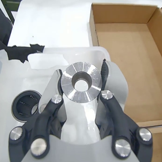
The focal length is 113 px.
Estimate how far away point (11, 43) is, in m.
0.318
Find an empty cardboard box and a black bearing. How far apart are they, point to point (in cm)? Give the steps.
Empty cardboard box: pixel (138, 64), depth ≈ 30.7 cm
Black bearing: pixel (25, 103), depth ≈ 19.3 cm
Difference in the image plane ≈ 26.3 cm
Depth difference = 30.7 - 19.3 = 11.4 cm
Straight-line distance = √(difference in the image plane² + depth difference²) = √(26.3² + 11.4²) = 28.7 cm
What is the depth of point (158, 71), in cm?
30.0
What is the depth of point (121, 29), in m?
0.363
